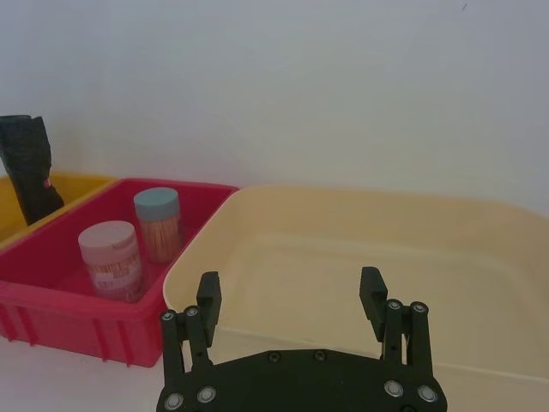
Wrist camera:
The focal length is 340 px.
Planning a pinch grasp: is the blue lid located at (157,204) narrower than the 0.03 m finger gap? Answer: no
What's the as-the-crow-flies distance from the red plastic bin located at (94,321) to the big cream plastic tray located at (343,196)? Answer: 0.296 m
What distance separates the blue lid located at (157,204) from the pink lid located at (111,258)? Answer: 0.087 m
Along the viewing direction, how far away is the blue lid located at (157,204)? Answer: 0.375 m
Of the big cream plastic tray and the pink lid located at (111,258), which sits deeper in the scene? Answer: the big cream plastic tray
